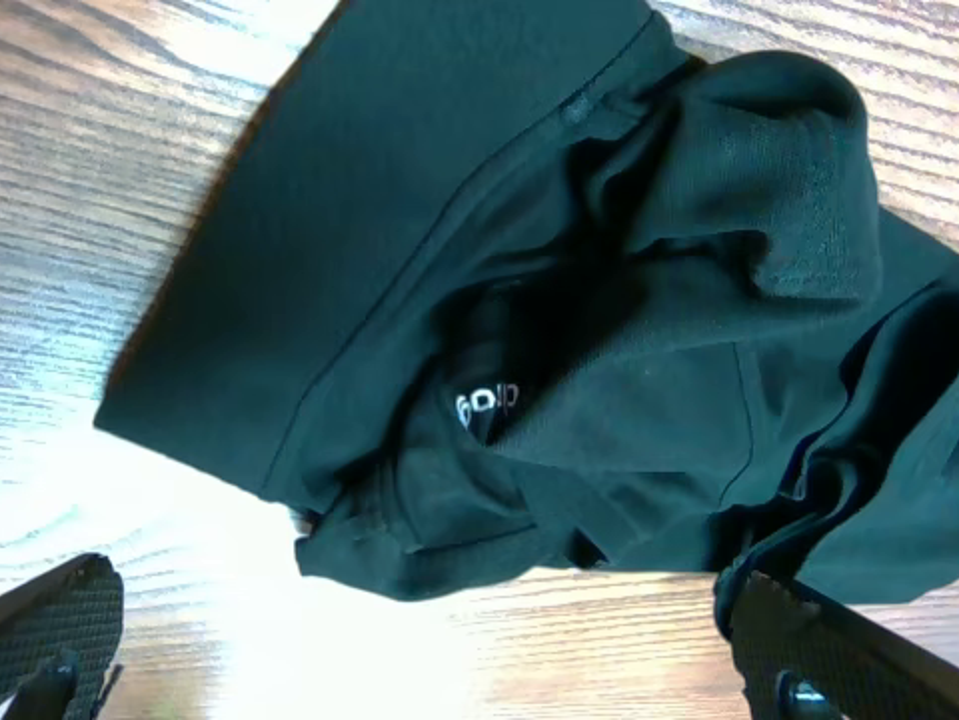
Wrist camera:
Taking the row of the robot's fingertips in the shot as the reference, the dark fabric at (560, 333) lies above it.
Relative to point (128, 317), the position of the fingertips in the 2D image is lower.
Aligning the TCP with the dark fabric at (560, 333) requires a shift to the right.
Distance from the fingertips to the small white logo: 0.091 m.
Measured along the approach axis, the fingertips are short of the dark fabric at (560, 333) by 0.100 m.
